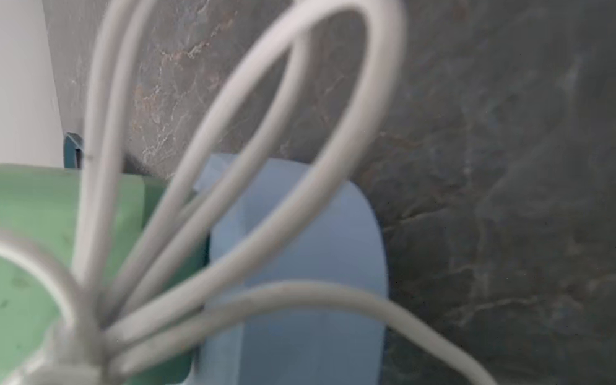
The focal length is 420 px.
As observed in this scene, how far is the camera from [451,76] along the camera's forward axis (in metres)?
0.097

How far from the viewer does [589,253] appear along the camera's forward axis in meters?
0.082

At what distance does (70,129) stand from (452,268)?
16.56 inches

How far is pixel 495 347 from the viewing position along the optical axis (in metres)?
0.095

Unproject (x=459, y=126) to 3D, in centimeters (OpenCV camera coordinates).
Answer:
(3.1, -1.3, 9.7)

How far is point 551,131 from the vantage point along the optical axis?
0.277 feet

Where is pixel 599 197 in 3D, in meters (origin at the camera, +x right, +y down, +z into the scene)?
(0.048, 0.001, 0.080)

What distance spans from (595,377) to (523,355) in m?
0.012

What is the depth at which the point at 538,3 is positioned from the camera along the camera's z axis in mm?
85

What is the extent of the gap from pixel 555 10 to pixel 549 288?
1.82 inches

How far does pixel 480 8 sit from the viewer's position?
0.301 ft

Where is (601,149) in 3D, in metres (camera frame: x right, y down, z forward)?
(0.047, -0.006, 0.079)

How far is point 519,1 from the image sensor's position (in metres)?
0.087

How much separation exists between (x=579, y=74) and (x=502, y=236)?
0.030 metres

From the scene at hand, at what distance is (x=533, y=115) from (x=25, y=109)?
55.7 cm

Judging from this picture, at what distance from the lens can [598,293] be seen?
8.1 cm

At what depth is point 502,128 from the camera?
9.1 centimetres
